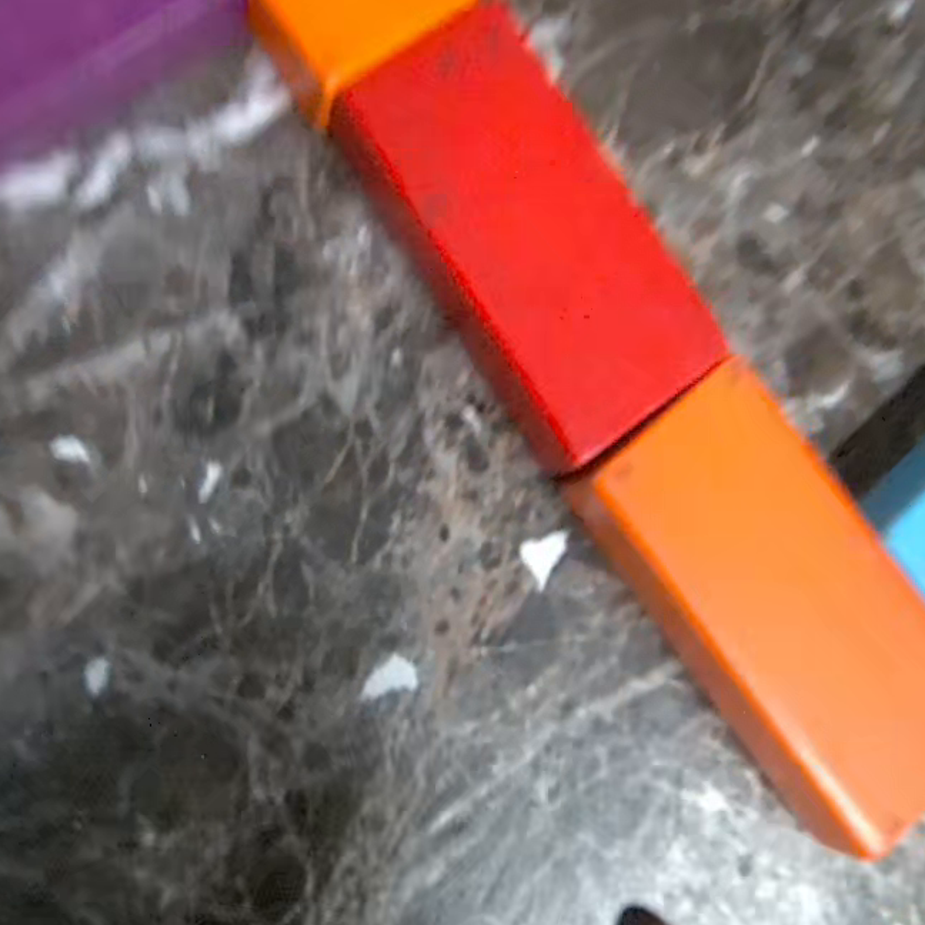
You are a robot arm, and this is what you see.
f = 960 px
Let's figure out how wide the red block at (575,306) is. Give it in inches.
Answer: Around 1.2 inches across.
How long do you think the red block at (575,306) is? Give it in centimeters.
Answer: around 6.0 centimeters
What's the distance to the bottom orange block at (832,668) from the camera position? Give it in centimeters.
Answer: Close to 13.2 centimeters.
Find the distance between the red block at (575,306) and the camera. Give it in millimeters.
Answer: I'd say 136 millimeters.
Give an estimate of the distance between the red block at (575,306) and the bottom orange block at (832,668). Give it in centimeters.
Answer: Best guess: 5.8 centimeters.
